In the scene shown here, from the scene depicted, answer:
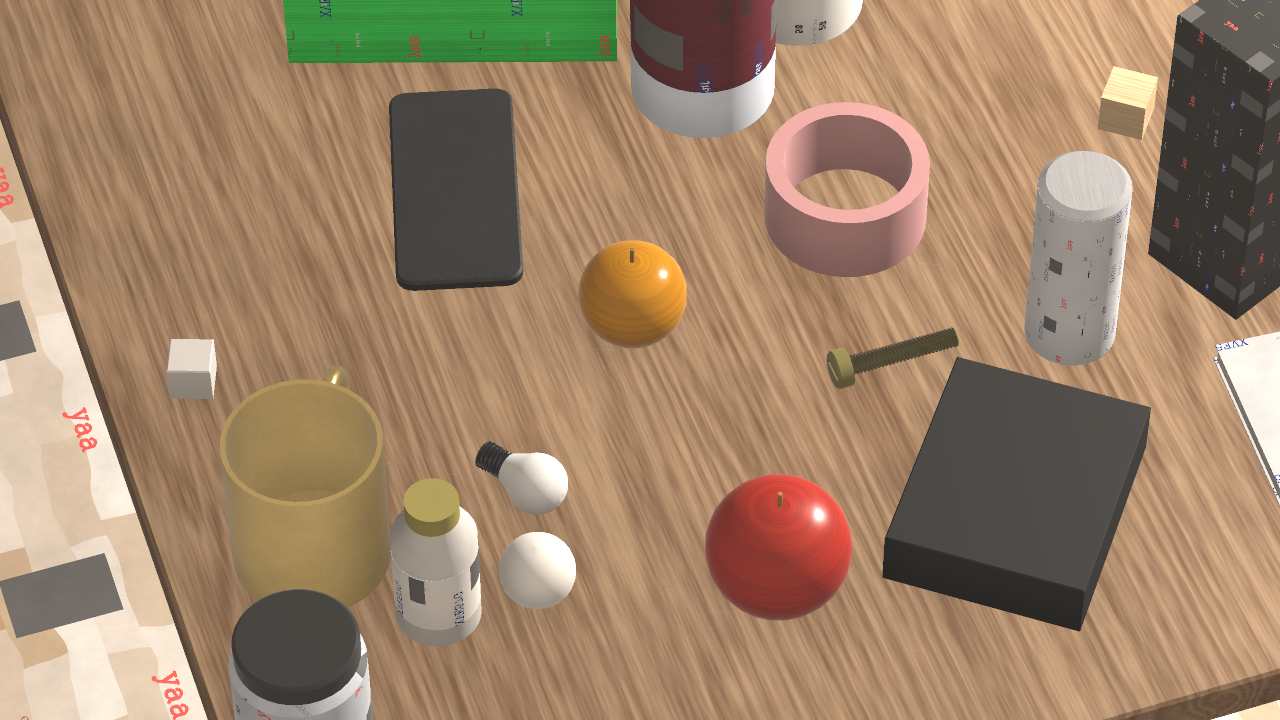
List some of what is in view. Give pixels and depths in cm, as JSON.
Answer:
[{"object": "can", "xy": [1077, 257], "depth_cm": 255.7}, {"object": "bulb", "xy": [526, 477], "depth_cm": 254.1}]

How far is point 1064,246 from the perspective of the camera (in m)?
2.553

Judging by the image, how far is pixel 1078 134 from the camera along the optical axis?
2752 mm

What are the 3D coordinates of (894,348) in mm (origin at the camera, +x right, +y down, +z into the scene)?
(147, -7, 2621)

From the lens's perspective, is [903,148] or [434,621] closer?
[434,621]

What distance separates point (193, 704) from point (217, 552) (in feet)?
2.304

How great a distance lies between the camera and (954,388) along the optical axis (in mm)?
2575

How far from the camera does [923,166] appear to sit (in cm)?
267.0

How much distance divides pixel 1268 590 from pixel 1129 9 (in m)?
0.454

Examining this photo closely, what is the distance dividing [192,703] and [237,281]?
63.2 centimetres

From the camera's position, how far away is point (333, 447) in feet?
8.330

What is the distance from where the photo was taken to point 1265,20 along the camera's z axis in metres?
2.530

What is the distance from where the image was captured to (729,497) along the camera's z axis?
2493mm

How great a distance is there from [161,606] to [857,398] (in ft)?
2.739

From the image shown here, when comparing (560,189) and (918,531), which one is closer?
(918,531)

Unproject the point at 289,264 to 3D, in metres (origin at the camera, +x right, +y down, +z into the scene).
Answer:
(-0.208, -0.057, 2.687)

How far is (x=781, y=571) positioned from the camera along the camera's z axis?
2.464 metres
